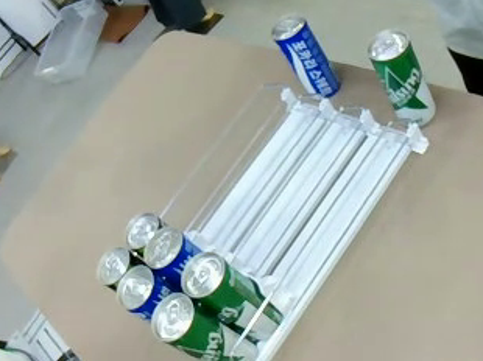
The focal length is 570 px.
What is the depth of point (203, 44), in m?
1.060
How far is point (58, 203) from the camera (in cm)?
99.3
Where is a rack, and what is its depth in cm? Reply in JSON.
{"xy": [315, 164], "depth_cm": 75.7}
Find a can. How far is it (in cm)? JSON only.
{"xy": [391, 52], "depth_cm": 62.9}
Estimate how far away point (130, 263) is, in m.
0.639
